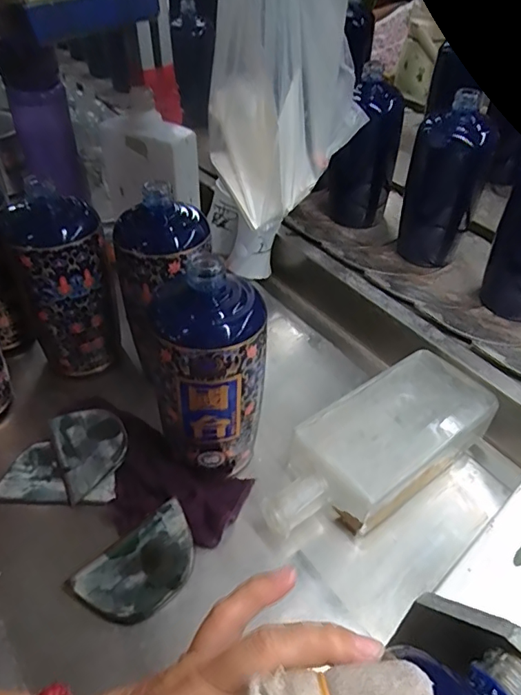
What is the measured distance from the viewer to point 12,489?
1.340ft

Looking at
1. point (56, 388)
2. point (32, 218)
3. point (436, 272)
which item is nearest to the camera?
point (32, 218)

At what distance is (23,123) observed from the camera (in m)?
0.675

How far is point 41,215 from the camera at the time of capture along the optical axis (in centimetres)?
41.7

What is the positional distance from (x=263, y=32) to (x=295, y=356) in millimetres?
302

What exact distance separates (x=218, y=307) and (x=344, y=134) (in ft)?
0.957

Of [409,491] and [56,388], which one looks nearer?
[409,491]

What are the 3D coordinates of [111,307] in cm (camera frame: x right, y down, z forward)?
(-14.2, -3.8, 48.1)

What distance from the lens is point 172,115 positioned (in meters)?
0.607

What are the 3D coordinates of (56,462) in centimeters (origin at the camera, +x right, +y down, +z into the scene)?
(-17.0, 9.6, 42.0)

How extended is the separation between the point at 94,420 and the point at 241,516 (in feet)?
0.499

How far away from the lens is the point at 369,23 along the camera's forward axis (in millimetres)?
913

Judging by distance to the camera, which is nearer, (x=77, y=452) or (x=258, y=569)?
(x=258, y=569)

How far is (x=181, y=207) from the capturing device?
426mm

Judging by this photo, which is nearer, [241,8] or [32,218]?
[241,8]

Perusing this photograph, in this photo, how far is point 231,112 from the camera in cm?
40.4

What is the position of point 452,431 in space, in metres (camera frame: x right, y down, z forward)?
(0.159, 0.070, 0.418)

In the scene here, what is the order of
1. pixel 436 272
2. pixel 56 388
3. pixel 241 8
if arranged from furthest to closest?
pixel 436 272
pixel 56 388
pixel 241 8

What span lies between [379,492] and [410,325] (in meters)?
0.206

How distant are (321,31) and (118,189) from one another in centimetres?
29.1

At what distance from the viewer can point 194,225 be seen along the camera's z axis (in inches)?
16.75

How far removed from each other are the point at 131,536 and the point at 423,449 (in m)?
0.235

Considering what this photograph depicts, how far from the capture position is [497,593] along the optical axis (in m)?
0.321
